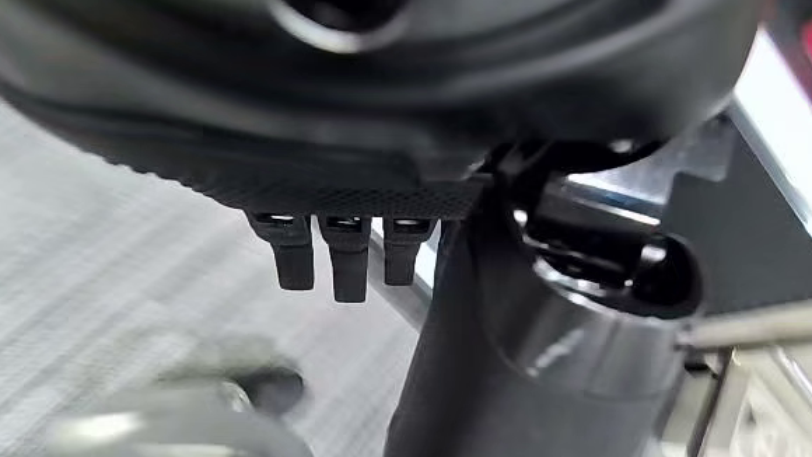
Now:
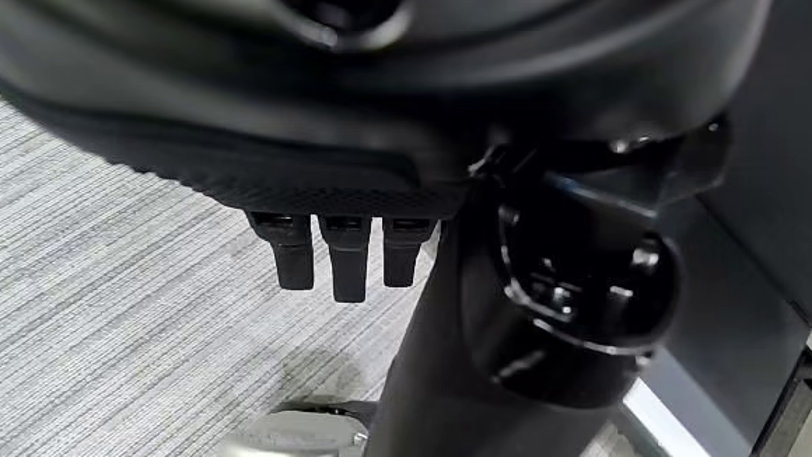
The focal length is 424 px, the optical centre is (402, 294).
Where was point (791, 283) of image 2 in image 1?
hidden
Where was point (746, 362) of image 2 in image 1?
hidden
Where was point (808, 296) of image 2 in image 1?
hidden
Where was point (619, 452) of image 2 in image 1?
hidden
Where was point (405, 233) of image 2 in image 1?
on the gripper
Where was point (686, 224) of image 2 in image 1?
hidden
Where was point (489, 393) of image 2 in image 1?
on the gripper
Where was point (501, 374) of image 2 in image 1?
on the gripper
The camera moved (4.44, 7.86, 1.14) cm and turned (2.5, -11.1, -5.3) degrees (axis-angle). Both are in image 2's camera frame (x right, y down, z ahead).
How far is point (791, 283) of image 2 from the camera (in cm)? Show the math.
In image 1: hidden, so can't triangulate
Depth ≈ 66.7 cm
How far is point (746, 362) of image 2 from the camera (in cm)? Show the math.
In image 1: hidden, so can't triangulate
Depth ≈ 62.0 cm
